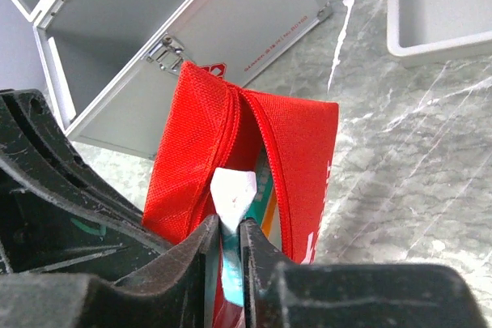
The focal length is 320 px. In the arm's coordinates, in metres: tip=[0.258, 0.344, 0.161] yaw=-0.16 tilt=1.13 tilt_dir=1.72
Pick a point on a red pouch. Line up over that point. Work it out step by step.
Red pouch: at (221, 122)
Where the gripper would land: (235, 220)
Offset right in the image ~ 0.006 m (measured parallel to the ground, though from here the point appears left of the landing spot)
Offset up in the image ~ 0.040 m
Image right, in the arm's axes = (cos(yaw), sin(yaw)) = (cos(-0.16), sin(-0.16)) = (0.987, -0.159)
Image up, in the arm's axes = (-sin(yaw), cos(yaw)) = (0.159, 0.987)
Move = offset right * image right + offset up * image up = 0.006 * (0.987, -0.159) + 0.040 * (0.159, 0.987) = (0.012, 0.039) m
Goal = tip + move = (0.258, 0.344) + (0.012, 0.039) = (0.270, 0.383) m
Length of the move = sqrt(0.012**2 + 0.039**2) = 0.041 m
Lined up before the move (within 0.02 m)? 0.041 >= 0.02, so no
